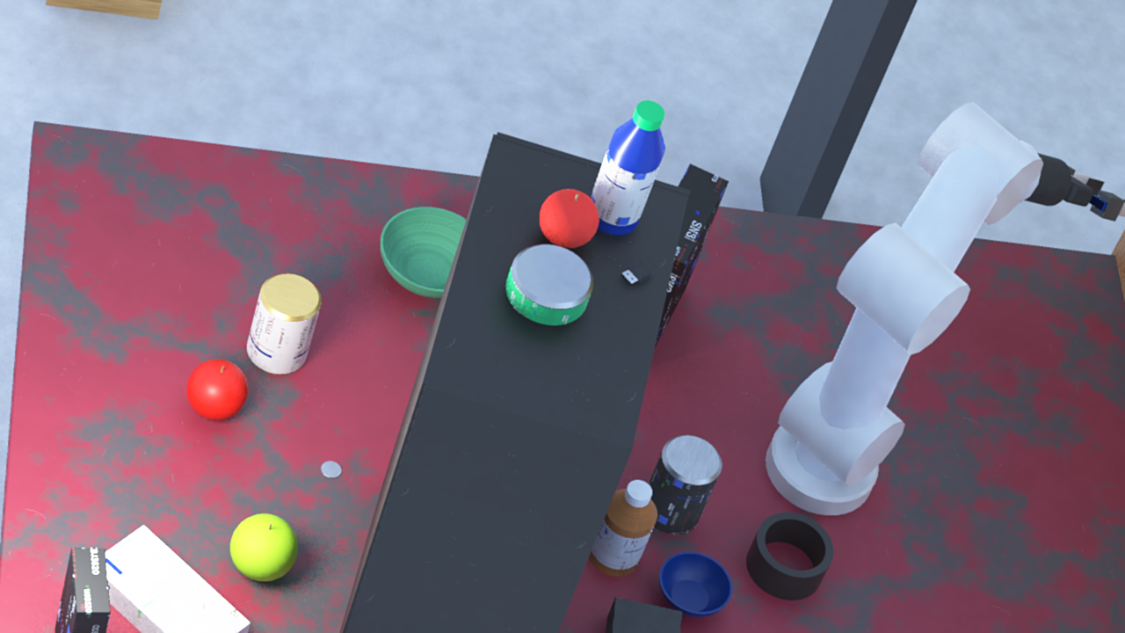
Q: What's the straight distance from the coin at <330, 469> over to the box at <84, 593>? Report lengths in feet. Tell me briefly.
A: Just about 1.5 feet.
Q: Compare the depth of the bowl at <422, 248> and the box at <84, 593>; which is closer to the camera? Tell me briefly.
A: Going with the box.
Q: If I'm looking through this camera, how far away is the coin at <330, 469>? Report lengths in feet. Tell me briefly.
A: I'd say 12.9 feet.
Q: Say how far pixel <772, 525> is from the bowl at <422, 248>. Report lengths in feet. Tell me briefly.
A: Looks like 1.9 feet.
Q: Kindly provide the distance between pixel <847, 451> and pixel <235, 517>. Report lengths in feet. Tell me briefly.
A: My estimate is 2.4 feet.
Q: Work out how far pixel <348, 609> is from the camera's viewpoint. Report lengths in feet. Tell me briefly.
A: About 12.0 feet.
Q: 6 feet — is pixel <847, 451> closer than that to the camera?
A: no
